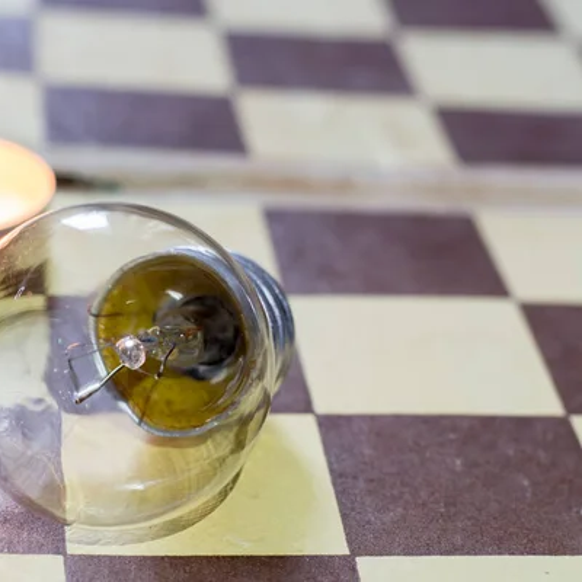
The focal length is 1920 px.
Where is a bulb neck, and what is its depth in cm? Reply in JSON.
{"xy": [272, 315], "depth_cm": 30.2}
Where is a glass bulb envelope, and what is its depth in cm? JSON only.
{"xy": [115, 367], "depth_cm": 30.3}
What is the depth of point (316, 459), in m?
0.32
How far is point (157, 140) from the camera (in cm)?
39.3
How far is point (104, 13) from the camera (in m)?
0.43
